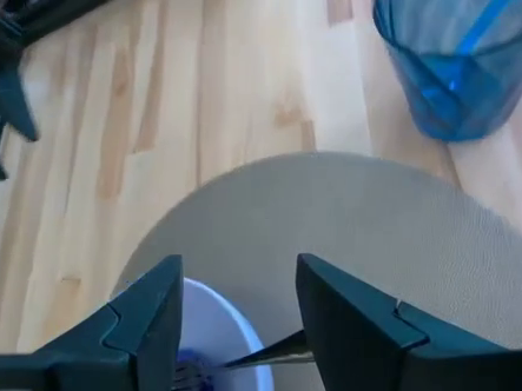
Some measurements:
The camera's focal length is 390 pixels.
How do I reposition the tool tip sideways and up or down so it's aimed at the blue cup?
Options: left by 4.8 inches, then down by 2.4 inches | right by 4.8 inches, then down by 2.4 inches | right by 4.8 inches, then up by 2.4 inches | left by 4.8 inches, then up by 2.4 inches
right by 4.8 inches, then up by 2.4 inches
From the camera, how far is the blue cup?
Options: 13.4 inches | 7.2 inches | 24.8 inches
7.2 inches
